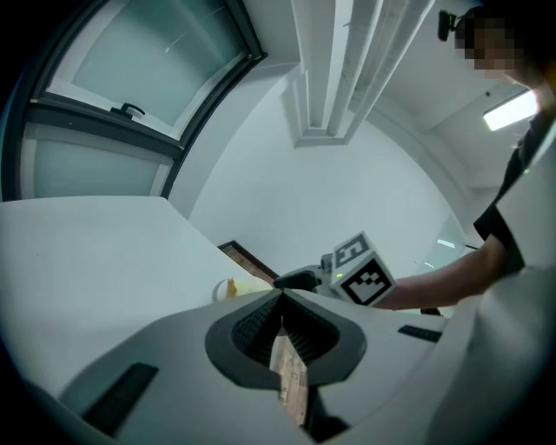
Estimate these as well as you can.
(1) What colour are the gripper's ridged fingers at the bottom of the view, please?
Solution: Black or dark grey
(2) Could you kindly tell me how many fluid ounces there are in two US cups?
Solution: 16 US fluid ounces
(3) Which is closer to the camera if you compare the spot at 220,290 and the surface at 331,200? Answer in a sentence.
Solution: I'd say the spot at 220,290.
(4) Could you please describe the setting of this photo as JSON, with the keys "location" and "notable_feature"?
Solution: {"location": "indoors", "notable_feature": "a window with a dark frame"}
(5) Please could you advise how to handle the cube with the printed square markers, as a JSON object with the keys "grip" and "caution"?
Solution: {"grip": "hold it gently by its edges", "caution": "avoid covering, scratching or smudging the printed markers"}
